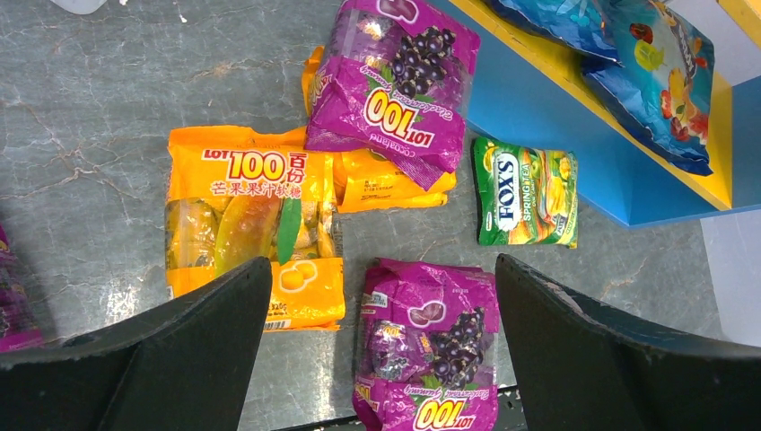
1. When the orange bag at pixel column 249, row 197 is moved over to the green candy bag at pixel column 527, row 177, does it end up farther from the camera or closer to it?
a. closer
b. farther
b
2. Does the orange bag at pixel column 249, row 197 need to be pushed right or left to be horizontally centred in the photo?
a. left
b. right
b
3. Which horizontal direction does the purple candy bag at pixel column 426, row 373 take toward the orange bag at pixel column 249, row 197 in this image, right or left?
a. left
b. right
a
